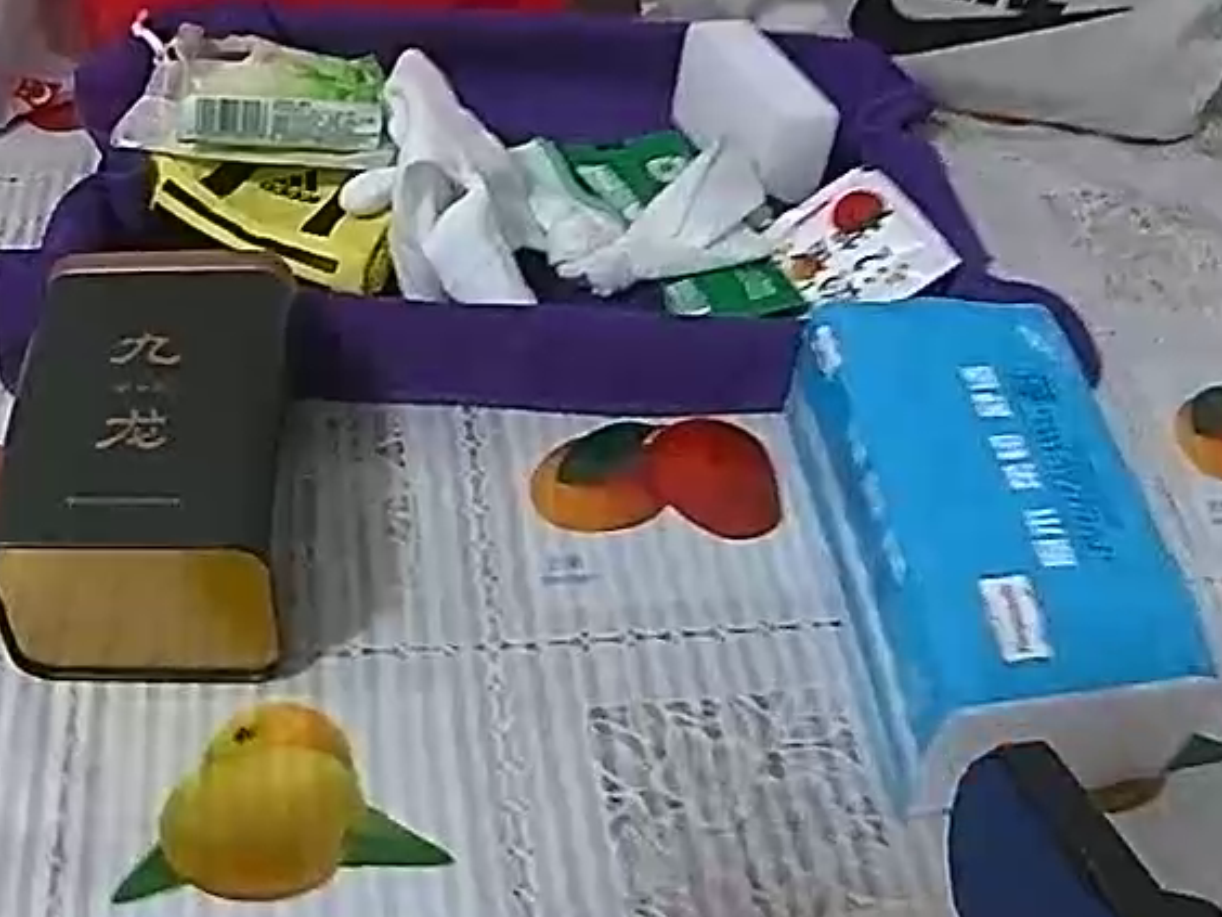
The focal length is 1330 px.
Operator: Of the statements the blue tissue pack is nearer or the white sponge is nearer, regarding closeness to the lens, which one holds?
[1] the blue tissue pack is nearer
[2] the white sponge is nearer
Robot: [1]
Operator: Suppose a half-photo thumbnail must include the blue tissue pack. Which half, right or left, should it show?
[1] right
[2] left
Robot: [1]
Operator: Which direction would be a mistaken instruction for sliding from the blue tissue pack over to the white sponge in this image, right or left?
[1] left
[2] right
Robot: [2]
